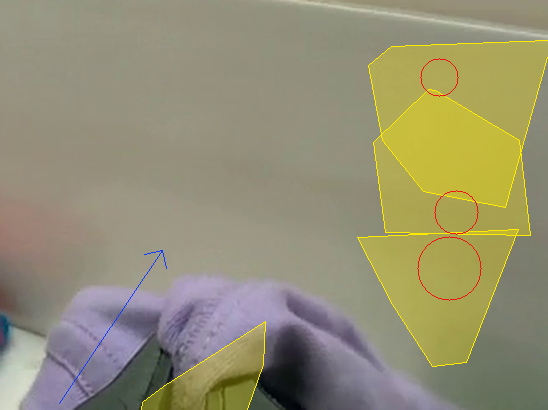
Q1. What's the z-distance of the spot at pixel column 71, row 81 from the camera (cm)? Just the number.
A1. 70.0

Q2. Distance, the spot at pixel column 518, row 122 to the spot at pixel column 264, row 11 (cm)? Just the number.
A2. 23.2

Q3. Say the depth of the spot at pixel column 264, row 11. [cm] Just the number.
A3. 58.4

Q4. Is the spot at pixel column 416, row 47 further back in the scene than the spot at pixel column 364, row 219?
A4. no

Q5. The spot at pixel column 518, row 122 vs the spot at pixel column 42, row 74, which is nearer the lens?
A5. spot at pixel column 518, row 122

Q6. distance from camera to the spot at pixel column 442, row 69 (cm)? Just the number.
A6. 56.3

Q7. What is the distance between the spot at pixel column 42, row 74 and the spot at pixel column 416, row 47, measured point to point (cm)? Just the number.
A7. 39.6

